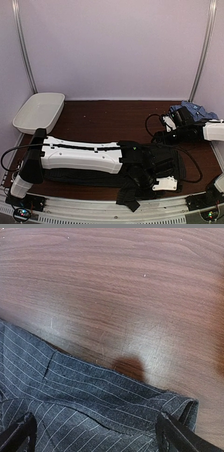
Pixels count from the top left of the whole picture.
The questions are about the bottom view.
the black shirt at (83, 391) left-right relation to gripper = left
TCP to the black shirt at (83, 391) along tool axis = 0.071 m
